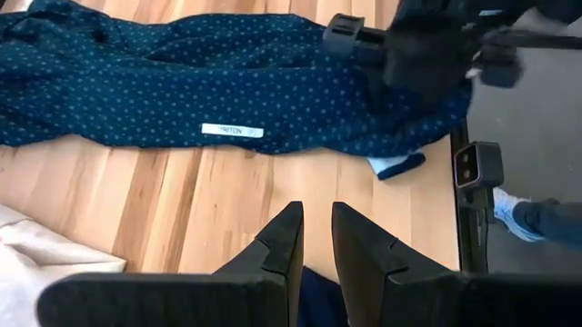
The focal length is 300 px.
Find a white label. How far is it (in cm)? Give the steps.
Position in the image: (211, 128)
Edge pixels: (202, 128), (263, 133)
Size in the image = √((263 − 202)² + (133 − 128)²) = 61 px
Real size ≈ 8.2 cm
Depth = focal length × real size ÷ size in the image = 300 × 8.2 ÷ 61 = 40.3 cm
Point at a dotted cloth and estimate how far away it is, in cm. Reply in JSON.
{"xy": [118, 82], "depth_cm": 39.5}
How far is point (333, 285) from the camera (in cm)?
31.4
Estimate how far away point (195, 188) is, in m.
0.37
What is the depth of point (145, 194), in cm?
37.5
